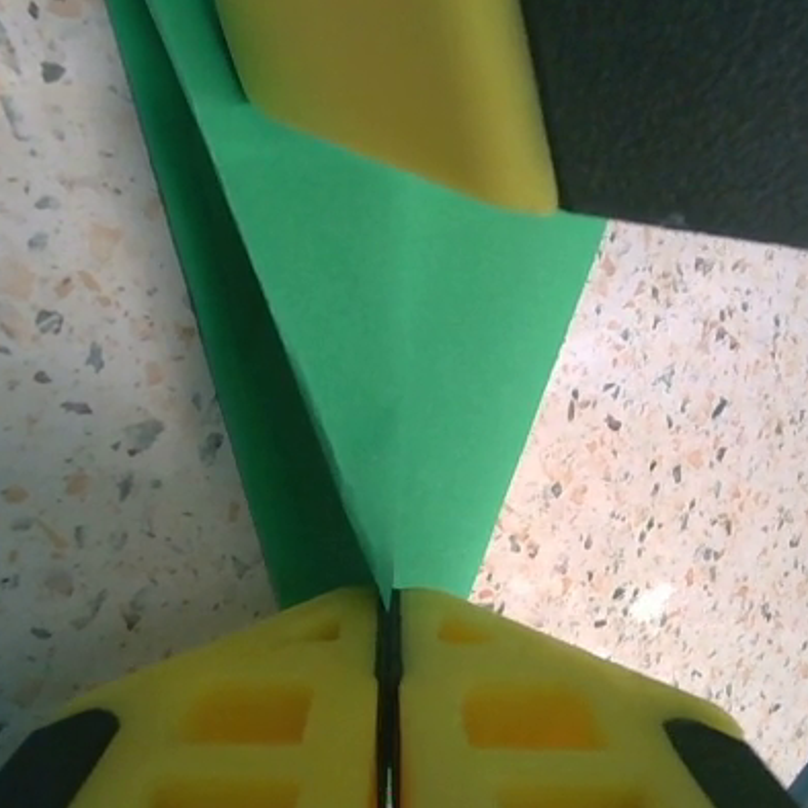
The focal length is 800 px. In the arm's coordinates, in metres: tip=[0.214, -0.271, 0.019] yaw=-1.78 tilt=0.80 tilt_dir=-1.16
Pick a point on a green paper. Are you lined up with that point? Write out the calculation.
Green paper: pixel (423, 300)
Spot straight below the gripper: (337, 602)
Offset right in the image ≈ 0.010 m
Offset up in the image ≈ 0.038 m
Image right, in the arm's axes = (cos(yaw), sin(yaw)) = (cos(-1.78), sin(-1.78)) = (-0.208, -0.978)
Image up, in the arm's axes = (-sin(yaw), cos(yaw)) = (0.978, -0.208)
Move = offset right · image right + offset up · image up = 0.010 · (-0.208, -0.978) + 0.038 · (0.978, -0.208) = (0.035, -0.018) m
Goal = tip + move = (0.214, -0.271) + (0.035, -0.018) = (0.249, -0.289) m
Length of the move = √(0.035² + (-0.018)²) = 0.039 m
Lined up (within 0.02 m)? 0.039 ≥ 0.02, so no
